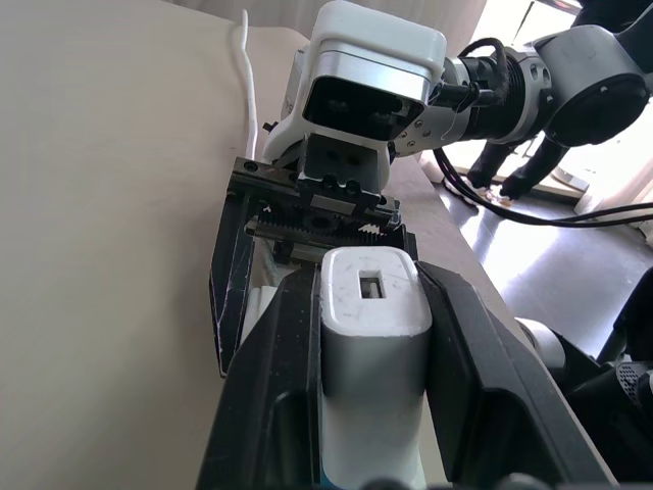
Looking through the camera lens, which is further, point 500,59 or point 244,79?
point 244,79

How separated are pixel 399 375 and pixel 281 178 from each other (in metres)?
0.112

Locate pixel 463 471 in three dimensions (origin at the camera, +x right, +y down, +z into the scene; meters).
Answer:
(0.024, 0.039, 0.069)

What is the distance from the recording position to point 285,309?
0.076m

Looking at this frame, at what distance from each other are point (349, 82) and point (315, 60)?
1.4cm

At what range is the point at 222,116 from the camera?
0.343 metres

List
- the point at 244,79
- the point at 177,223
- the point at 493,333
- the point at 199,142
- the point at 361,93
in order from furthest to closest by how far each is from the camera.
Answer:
the point at 244,79 → the point at 199,142 → the point at 177,223 → the point at 361,93 → the point at 493,333

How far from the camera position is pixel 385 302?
83 millimetres

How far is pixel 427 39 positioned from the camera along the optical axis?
128 mm

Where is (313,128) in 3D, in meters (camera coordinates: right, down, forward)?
(-0.005, -0.051, 0.172)

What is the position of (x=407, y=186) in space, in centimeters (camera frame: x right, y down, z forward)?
(6.9, -5.1, 34.1)

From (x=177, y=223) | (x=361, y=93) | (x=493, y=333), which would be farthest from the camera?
(x=177, y=223)

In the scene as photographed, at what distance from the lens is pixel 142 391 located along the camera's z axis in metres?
0.150

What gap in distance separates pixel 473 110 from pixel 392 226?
0.147 meters

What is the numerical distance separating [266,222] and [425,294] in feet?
0.326

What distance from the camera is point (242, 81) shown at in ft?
1.357

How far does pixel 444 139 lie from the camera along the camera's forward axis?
29.2 cm

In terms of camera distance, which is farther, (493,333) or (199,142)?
(199,142)

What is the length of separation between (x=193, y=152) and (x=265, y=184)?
14.4 cm

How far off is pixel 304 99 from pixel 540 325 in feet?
1.349

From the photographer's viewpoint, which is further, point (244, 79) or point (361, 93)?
point (244, 79)

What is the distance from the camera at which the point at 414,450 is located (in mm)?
94

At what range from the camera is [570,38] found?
27.4 cm
